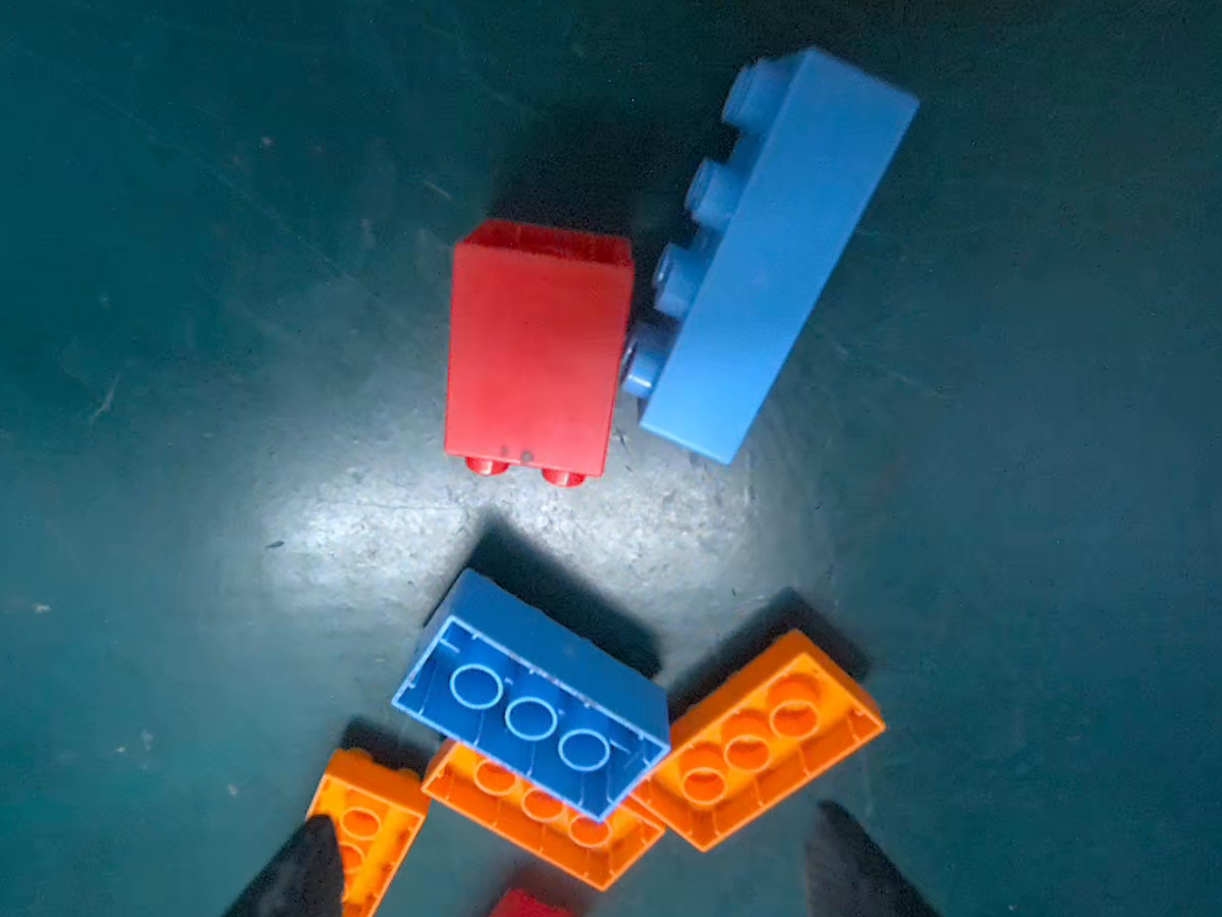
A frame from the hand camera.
Which would a tape measure from the camera show a bigger reading for, the small orange brick at pixel <374, 803> or the blue lego at pixel <774, 205>?
the small orange brick

From the camera's view, to catch the small orange brick at pixel <374, 803> before it topples sideways into the blue lego at pixel <774, 205>, put the support on its left or right side?
right

If the small orange brick at pixel <374, 803> and the blue lego at pixel <774, 205> were lined up directly in front of the lens without changing how far each is from it, which would stay fully visible, the small orange brick at pixel <374, 803> or the blue lego at pixel <774, 205>?
the blue lego

Which way should the gripper drift, right or left, to bump into the small orange brick at pixel <374, 803>?
left

Scrolling through this picture from its lower end, which of the blue lego at pixel <774, 205> or the small orange brick at pixel <374, 803> do you come across first?
the small orange brick

